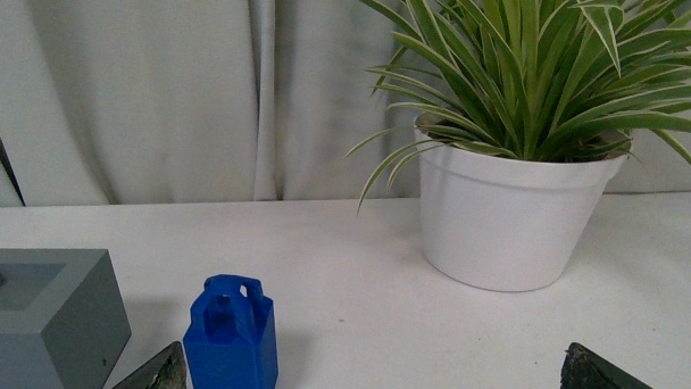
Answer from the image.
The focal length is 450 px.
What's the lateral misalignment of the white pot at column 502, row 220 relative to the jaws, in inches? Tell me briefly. Close to 5.2 inches to the right.
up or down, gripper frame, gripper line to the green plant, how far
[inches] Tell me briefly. Nudge it 0.8 inches up.
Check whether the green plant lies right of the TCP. yes
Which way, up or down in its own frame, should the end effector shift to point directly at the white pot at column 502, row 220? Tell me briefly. Move the gripper down.
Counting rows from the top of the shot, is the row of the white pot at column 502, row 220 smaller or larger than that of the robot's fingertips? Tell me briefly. The row number is smaller for the white pot at column 502, row 220.
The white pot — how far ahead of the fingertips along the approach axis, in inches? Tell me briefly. 10.0 inches or so.
